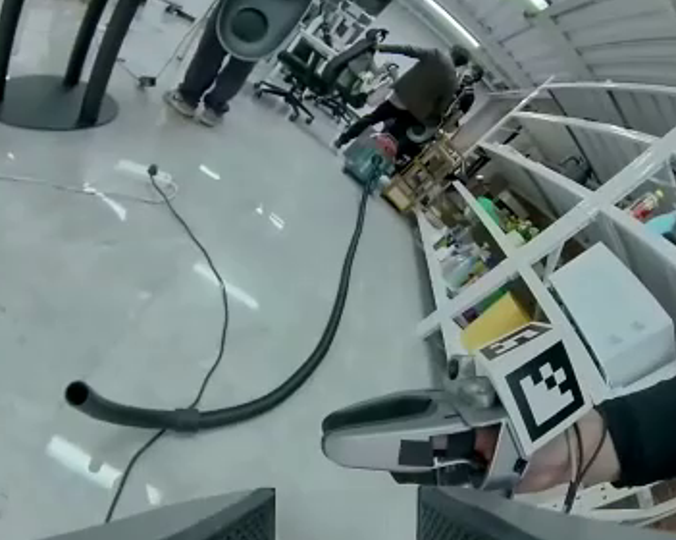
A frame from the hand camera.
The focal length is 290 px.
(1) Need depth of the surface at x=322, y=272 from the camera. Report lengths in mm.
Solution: Its depth is about 1241 mm.
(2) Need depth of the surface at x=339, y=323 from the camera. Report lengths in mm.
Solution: Its depth is about 1081 mm.
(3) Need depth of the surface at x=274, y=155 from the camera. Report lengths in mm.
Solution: Its depth is about 1829 mm.
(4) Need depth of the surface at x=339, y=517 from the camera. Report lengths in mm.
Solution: Its depth is about 538 mm.
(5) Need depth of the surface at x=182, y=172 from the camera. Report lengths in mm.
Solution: Its depth is about 1090 mm.
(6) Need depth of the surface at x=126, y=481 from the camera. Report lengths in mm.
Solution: Its depth is about 360 mm.
